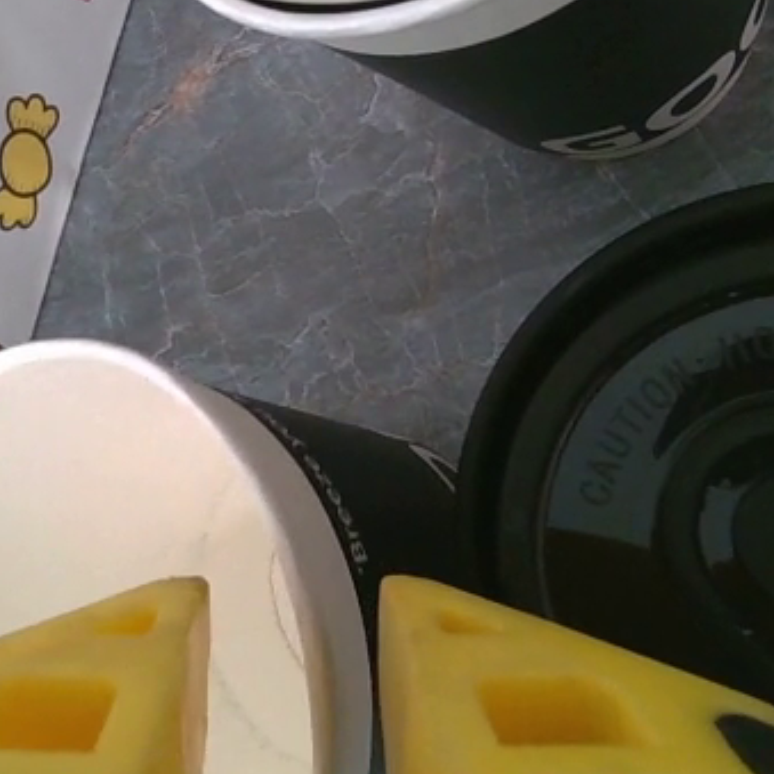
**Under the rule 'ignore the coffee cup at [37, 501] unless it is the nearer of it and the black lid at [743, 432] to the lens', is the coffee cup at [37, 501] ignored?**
Yes

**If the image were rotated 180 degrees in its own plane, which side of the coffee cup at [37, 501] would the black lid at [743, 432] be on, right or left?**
Left

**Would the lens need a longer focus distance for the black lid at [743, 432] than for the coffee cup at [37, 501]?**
No

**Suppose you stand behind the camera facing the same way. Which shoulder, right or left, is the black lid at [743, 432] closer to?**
Right

